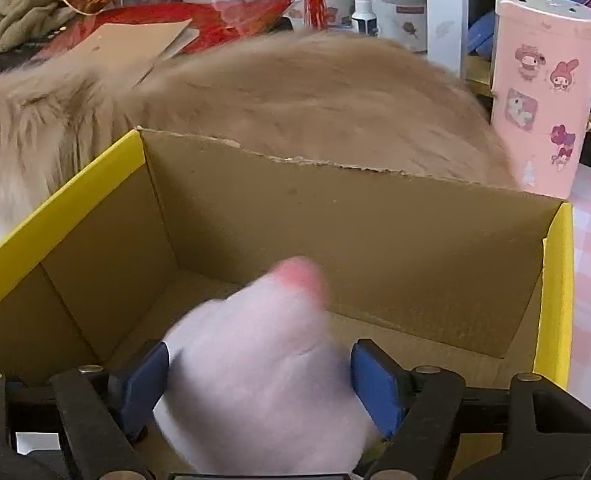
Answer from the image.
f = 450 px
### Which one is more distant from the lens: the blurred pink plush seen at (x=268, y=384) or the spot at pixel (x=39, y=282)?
The spot at pixel (x=39, y=282)

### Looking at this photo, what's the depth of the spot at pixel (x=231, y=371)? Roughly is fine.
About 12 cm

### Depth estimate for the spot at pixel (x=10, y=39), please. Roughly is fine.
About 79 cm

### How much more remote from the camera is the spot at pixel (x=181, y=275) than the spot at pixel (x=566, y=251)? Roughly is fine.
About 17 cm

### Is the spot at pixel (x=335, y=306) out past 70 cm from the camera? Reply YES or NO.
NO

